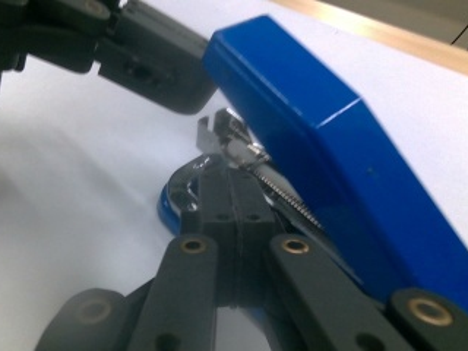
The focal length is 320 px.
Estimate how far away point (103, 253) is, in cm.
13.0
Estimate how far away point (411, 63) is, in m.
0.23
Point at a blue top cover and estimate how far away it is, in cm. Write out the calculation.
Location: (313, 123)
Edge pixels: (318, 217), (401, 158)
Size in pixels = √((401 − 318)² + (217 − 158)²) = 102 px
True size ≈ 2.7 cm
Depth = focal length × true size / size in pixels = 320 × 2.7 / 102 = 8.5 cm
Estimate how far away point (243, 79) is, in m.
0.09
